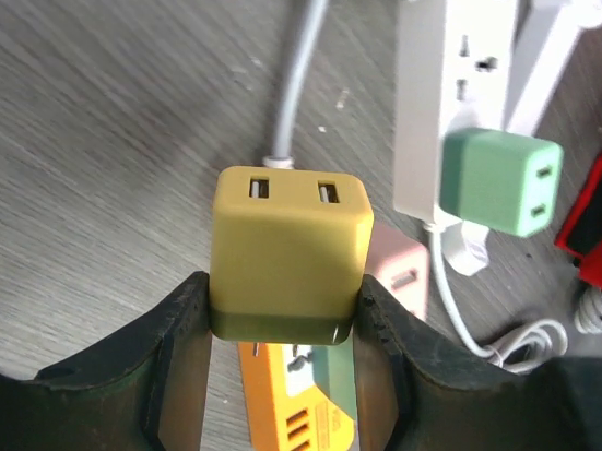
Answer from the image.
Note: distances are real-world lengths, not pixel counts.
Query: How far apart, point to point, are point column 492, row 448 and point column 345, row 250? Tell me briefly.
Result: Somewhere around 2.8 inches.
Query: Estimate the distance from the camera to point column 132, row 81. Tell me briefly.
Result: About 6.6 inches from the camera.
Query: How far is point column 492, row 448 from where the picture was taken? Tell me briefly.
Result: Estimated at 2.0 inches.
